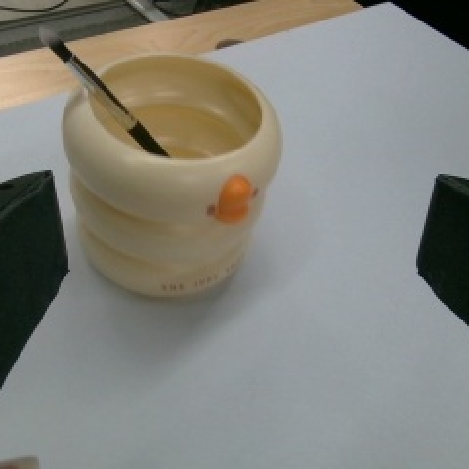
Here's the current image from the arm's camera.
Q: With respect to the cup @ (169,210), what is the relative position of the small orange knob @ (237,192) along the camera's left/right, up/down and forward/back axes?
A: 1.1 inches right; 0.3 inches up; 0.1 inches forward
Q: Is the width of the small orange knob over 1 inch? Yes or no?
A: No
